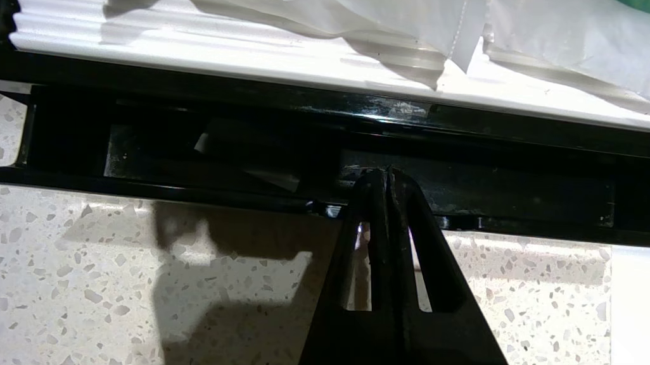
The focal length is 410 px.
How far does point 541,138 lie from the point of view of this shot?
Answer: 10.6 centimetres or so.
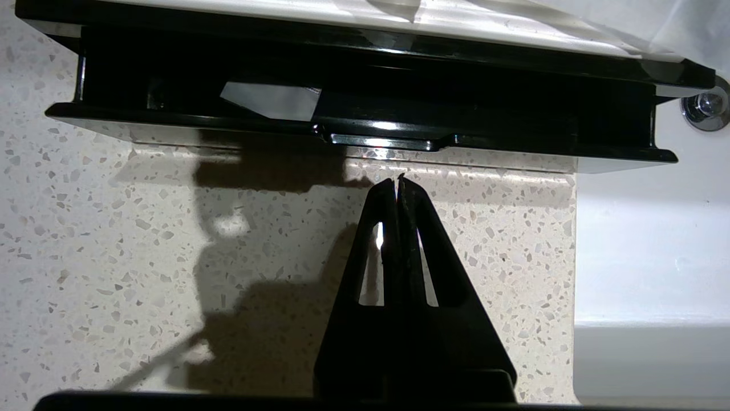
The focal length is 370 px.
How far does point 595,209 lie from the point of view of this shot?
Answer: 32.8 centimetres or so.
